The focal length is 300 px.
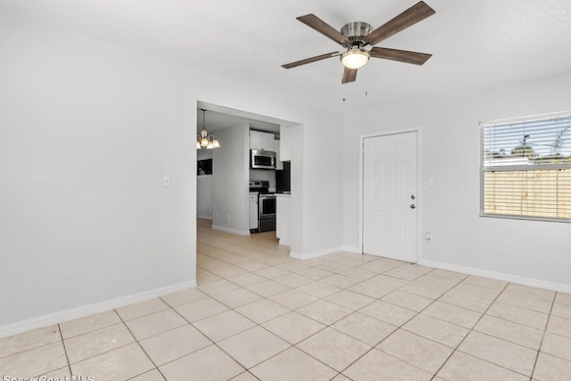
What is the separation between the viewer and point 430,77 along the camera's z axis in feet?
11.2

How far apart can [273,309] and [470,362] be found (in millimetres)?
1510

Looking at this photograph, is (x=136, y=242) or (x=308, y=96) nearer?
(x=136, y=242)

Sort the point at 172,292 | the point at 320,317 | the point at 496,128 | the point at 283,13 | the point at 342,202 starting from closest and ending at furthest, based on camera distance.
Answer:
the point at 283,13 < the point at 320,317 < the point at 172,292 < the point at 496,128 < the point at 342,202

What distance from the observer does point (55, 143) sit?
7.74ft

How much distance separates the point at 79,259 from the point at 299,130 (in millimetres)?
3220

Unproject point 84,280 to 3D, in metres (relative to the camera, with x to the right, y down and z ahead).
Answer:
(-1.73, 0.77, 2.51)

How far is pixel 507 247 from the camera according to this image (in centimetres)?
365

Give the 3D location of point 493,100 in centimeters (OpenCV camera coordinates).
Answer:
(257, -111, 375)

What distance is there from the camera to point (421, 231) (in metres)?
4.34

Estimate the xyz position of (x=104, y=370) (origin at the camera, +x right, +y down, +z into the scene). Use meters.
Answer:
(-1.12, 1.11, 1.80)

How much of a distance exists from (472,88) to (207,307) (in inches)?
158

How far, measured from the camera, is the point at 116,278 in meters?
2.69

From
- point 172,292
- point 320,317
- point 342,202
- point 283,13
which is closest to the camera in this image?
point 283,13

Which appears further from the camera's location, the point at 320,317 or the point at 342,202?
the point at 342,202

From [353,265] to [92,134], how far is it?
138 inches

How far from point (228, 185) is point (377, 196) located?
11.9 ft

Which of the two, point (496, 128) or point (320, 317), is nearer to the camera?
point (320, 317)

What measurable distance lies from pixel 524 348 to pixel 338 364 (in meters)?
1.36

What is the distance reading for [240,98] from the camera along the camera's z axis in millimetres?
3586

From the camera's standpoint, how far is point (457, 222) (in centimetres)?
403

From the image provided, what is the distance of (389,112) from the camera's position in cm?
462

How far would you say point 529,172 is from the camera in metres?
3.55
